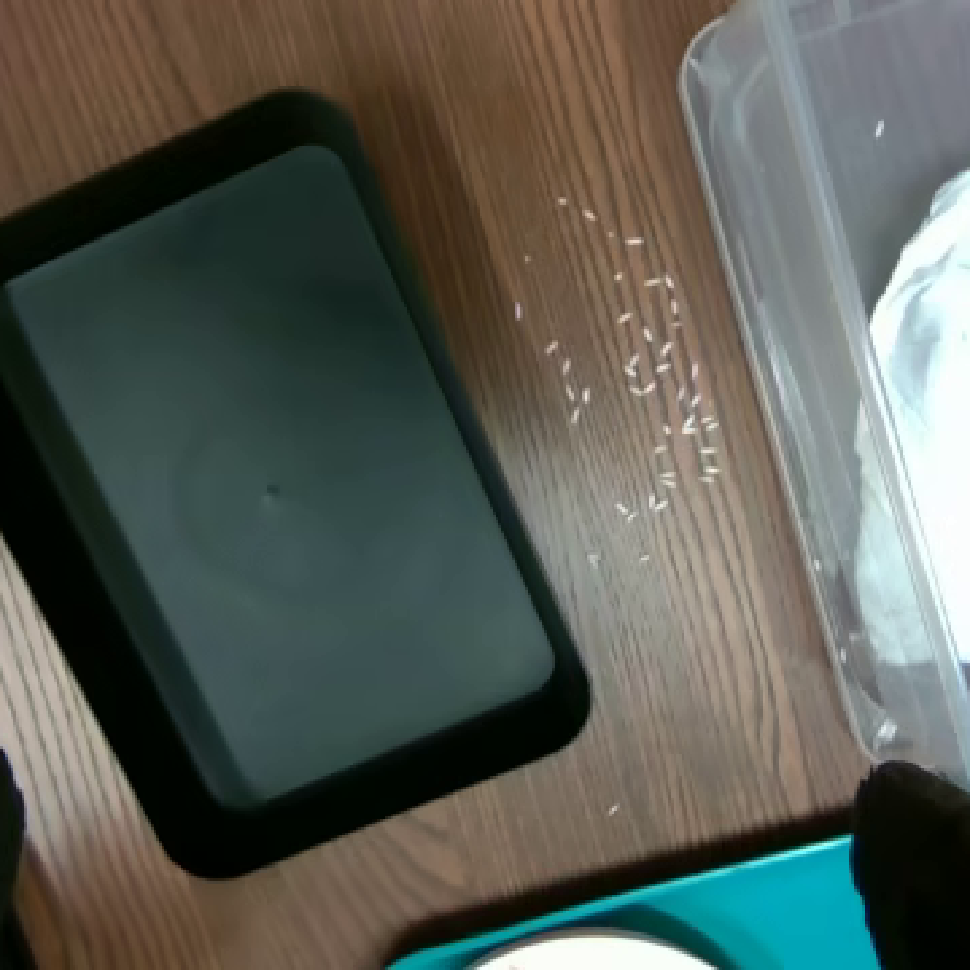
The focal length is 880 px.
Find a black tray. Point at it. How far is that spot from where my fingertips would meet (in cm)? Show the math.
Where the fingertips would meet: at (433, 798), depth ≈ 9.5 cm
Black tray: at (189, 378), depth ≈ 36.6 cm
Forward = object depth − fingertip depth = 36.6 − 9.5 = 27.1 cm
Right of the fingertips ≈ -10.5 cm
Down from the fingertips ≈ -8.0 cm
Straight-line distance = √(forward² + right² + down²) = √(27.1² + (-10.5)² + (-8.0)²) = 30.1 cm
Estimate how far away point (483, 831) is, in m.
0.397
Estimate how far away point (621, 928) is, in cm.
40.0
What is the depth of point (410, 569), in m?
0.377
